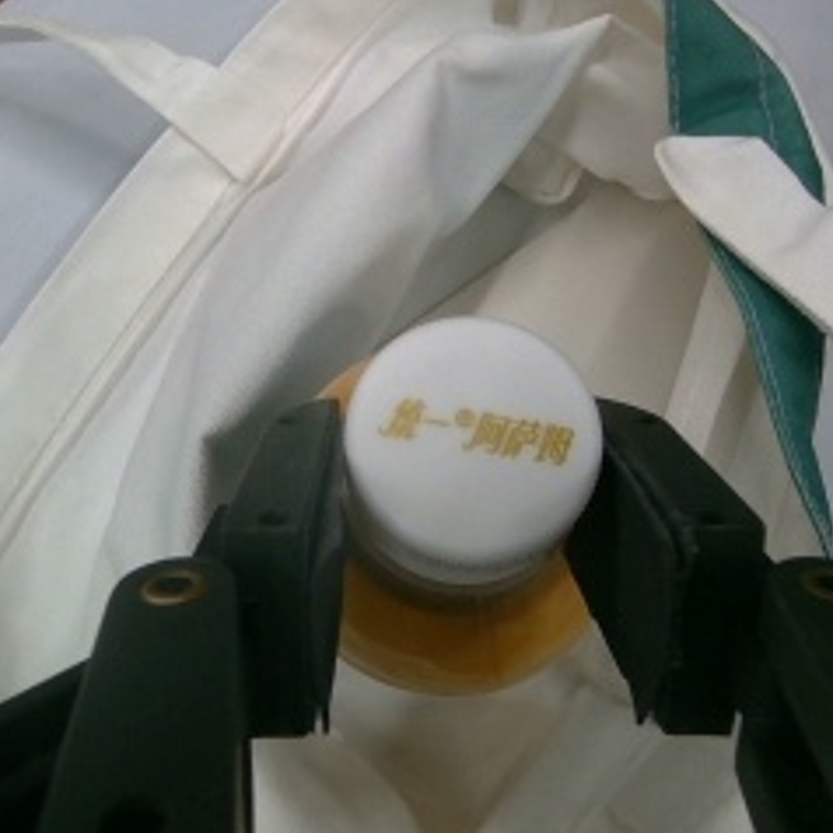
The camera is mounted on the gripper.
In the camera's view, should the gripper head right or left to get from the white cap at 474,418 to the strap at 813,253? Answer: right
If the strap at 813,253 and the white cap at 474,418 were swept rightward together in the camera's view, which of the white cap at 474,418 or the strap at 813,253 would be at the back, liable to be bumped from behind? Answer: the white cap
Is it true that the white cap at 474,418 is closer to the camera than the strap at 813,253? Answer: yes
